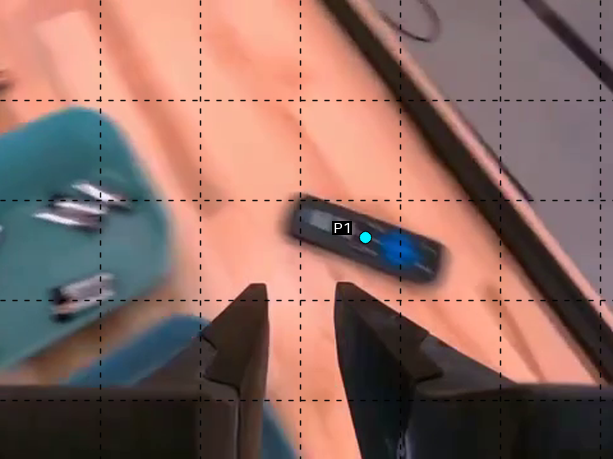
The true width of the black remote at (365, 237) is 4.1 cm.
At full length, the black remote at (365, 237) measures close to 13.3 cm.
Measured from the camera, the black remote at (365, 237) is 34.5 cm away.
